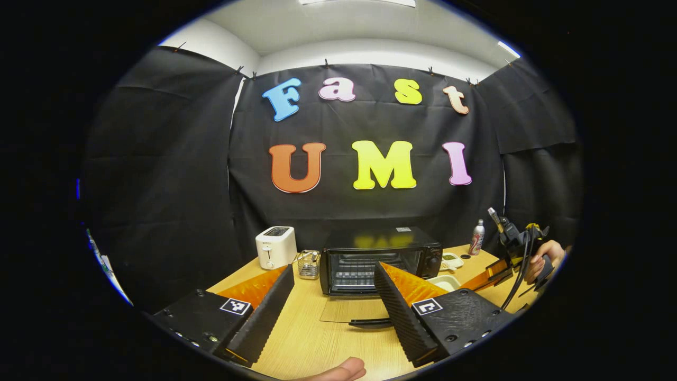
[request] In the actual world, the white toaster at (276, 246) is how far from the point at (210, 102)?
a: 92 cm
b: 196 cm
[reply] a
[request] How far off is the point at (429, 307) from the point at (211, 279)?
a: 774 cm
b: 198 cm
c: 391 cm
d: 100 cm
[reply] d
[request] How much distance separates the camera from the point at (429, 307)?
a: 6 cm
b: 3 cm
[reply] a
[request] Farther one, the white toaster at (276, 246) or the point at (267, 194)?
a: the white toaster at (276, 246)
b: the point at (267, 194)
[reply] b
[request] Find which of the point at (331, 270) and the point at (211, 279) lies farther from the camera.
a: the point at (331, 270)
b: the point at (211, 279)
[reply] b
